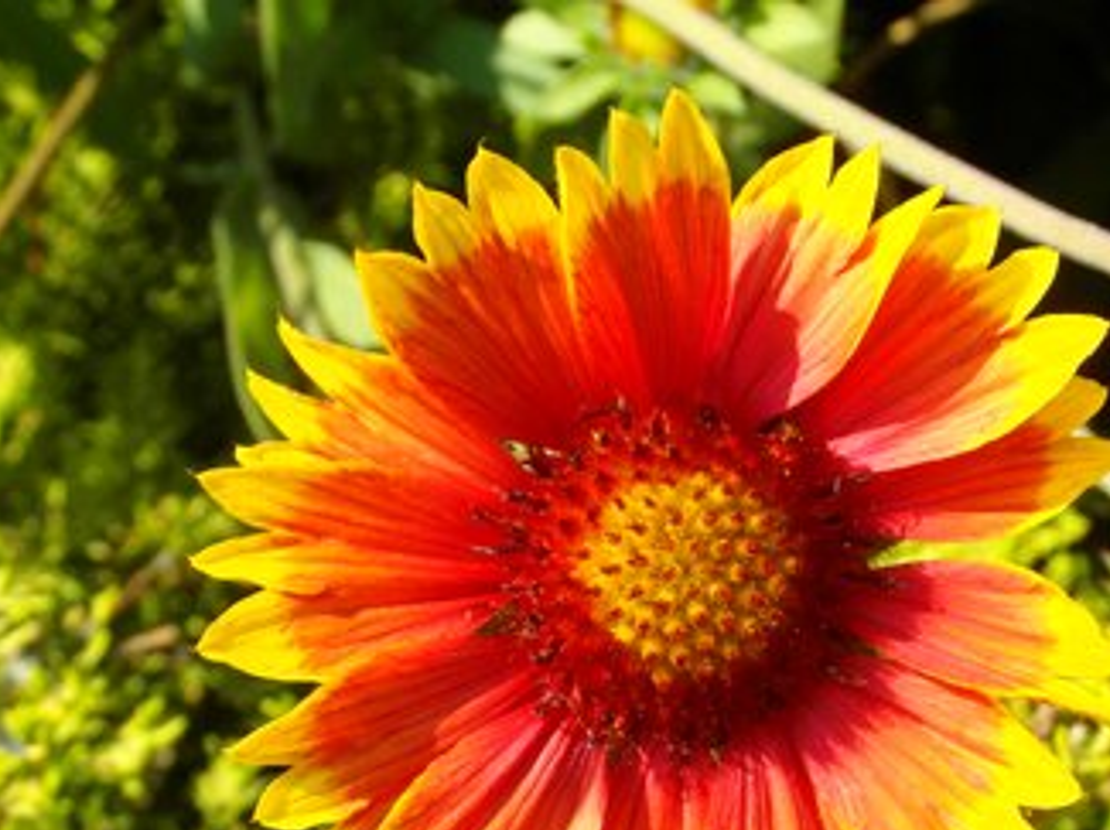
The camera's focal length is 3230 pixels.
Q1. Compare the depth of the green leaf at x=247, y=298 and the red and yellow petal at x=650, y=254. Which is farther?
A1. The green leaf

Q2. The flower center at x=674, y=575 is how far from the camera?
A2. 26.1 cm

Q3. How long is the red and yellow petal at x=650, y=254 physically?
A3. 2.4 cm

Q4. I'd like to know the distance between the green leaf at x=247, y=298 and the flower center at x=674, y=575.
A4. 7.6 cm

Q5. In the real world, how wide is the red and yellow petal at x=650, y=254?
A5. 1.2 cm

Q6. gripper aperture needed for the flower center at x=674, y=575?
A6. 2.8 cm

